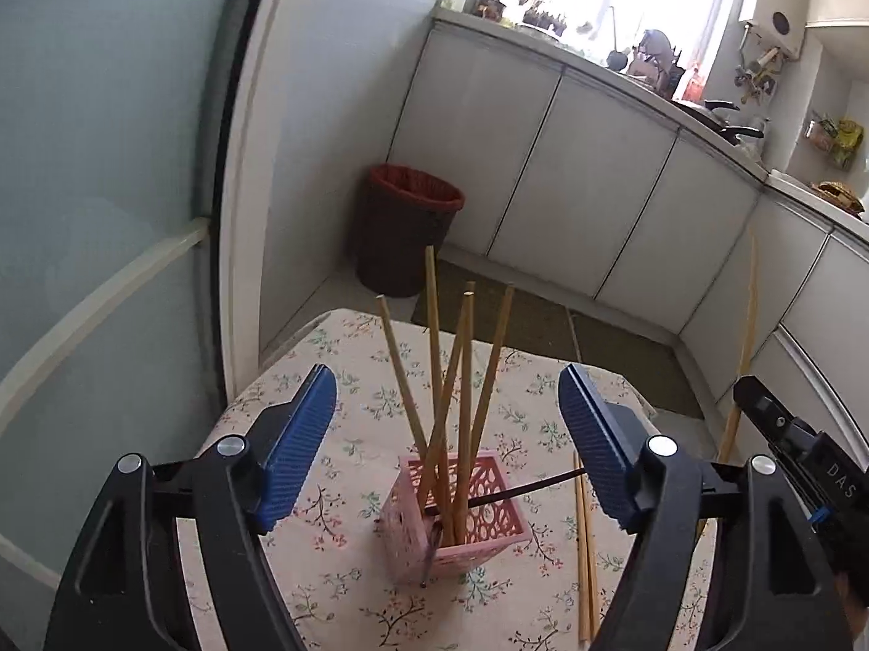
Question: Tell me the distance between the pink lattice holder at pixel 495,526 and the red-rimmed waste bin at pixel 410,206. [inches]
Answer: My estimate is 29.2 in.

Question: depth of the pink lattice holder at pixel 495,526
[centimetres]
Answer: 22.7 cm from the camera.

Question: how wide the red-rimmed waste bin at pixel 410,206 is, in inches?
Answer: Maybe 8.7 in.

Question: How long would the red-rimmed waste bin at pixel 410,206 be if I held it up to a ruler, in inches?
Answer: It's about 14.5 in long.

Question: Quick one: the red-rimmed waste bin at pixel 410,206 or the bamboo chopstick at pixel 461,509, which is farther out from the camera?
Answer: Farther: the red-rimmed waste bin

